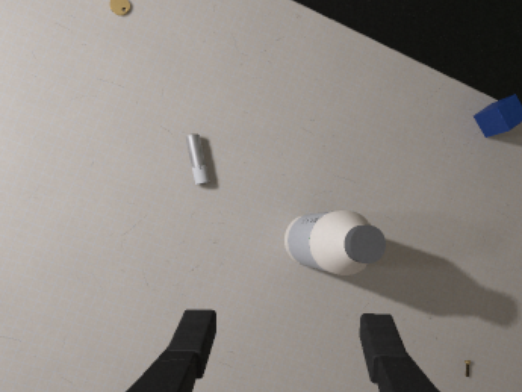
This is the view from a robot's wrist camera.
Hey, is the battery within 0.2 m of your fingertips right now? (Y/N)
N.
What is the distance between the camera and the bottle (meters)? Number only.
0.405
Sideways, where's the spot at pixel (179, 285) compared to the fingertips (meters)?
0.115 to the left
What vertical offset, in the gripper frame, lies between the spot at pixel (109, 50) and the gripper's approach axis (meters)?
0.097 up
